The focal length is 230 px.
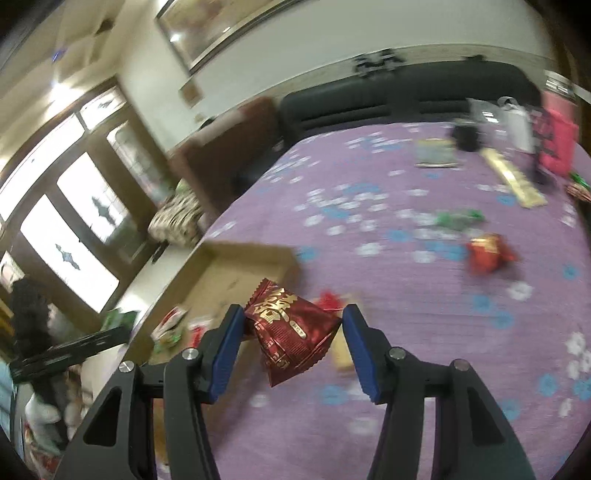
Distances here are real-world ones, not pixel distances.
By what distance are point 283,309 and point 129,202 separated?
323.3 centimetres

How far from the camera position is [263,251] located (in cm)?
30.2

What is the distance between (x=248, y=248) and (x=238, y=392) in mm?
192

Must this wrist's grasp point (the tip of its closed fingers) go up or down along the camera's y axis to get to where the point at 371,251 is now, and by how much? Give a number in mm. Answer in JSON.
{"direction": "up", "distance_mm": 35}

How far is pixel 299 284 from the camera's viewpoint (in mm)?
277

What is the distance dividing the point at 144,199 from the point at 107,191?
0.578 meters

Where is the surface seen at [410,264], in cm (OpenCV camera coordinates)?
(12.7, 1.6, 22.5)

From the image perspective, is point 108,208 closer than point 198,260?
No

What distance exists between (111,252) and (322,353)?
318.4 centimetres

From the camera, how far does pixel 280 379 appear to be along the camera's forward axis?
0.340ft

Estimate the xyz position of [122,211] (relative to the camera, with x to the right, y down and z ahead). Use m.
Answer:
(-2.266, -0.514, 2.329)

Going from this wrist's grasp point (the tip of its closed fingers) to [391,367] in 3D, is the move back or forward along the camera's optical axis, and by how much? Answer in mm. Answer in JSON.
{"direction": "back", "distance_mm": 61}

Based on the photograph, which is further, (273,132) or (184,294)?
(273,132)

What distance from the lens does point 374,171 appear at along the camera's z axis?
382 millimetres

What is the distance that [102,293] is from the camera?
2122 mm

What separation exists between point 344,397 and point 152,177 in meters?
3.439

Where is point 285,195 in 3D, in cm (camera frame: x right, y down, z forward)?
(-1.7, -10.8, 44.5)

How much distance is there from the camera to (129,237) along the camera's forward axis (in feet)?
8.040

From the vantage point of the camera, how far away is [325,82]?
4.328 ft

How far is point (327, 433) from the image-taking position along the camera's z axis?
143 mm

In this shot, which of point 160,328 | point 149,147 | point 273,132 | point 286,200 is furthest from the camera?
point 149,147

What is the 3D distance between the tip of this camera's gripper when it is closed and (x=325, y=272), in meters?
0.148

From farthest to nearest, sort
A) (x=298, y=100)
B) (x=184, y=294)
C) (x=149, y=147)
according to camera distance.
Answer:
(x=149, y=147) > (x=298, y=100) > (x=184, y=294)

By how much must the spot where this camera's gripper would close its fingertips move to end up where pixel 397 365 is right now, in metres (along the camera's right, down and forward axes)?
(0.035, 0.004, -0.063)

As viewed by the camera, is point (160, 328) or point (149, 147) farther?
point (149, 147)

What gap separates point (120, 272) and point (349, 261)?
3143 millimetres

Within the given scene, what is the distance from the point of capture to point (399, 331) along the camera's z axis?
18.3 centimetres
